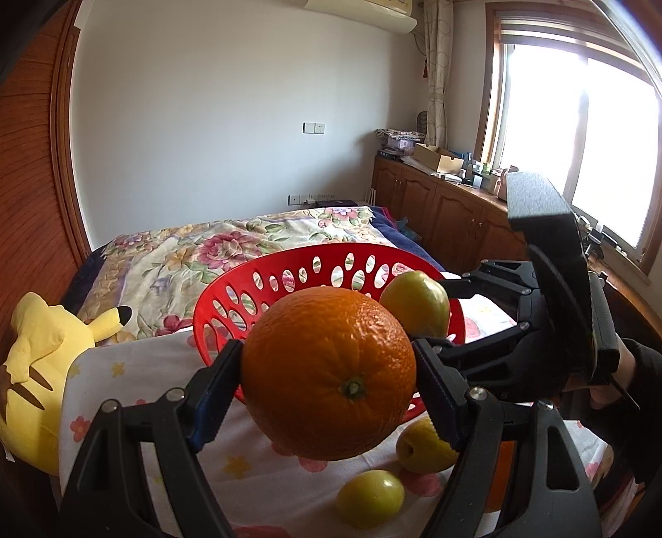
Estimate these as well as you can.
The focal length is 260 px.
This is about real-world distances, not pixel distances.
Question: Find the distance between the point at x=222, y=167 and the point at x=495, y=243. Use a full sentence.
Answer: The distance from the point at x=222, y=167 to the point at x=495, y=243 is 185.5 cm.

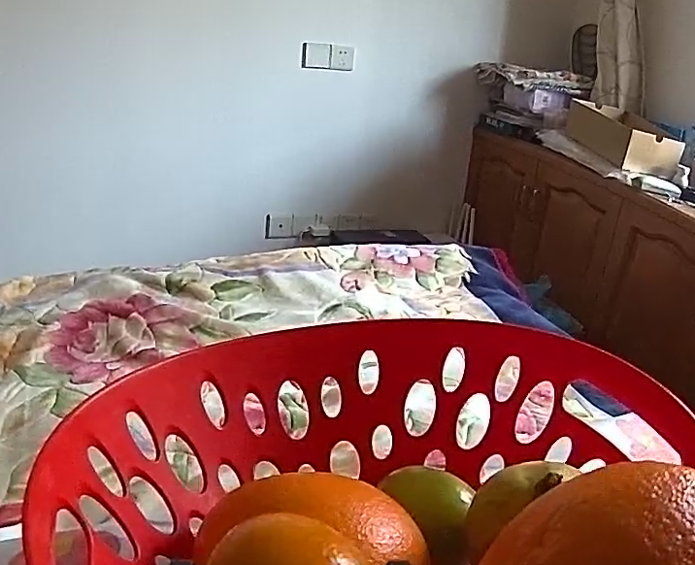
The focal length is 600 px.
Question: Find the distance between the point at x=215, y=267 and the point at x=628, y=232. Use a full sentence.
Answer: The distance from the point at x=215, y=267 to the point at x=628, y=232 is 109.3 cm.

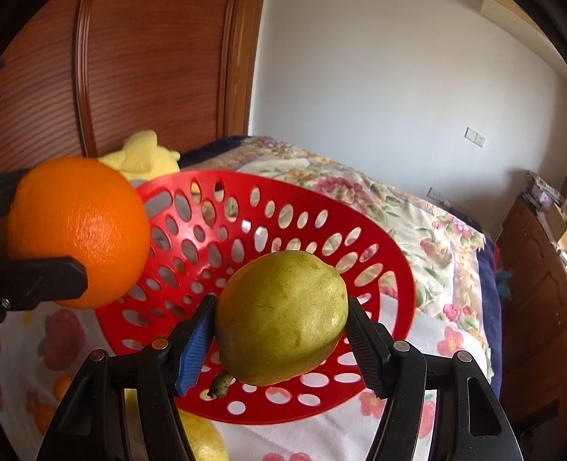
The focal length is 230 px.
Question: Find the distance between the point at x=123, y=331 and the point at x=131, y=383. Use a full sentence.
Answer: The distance from the point at x=123, y=331 to the point at x=131, y=383 is 7.3 cm.

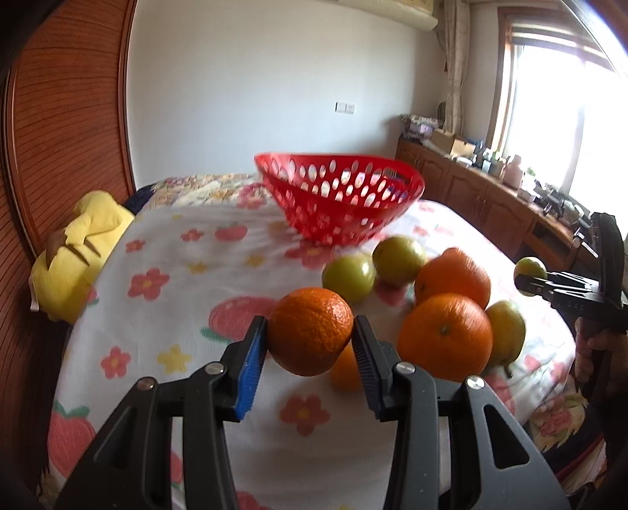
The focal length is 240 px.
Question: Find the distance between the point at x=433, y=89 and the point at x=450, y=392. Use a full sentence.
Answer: The distance from the point at x=433, y=89 to the point at x=450, y=392 is 263.2 cm.

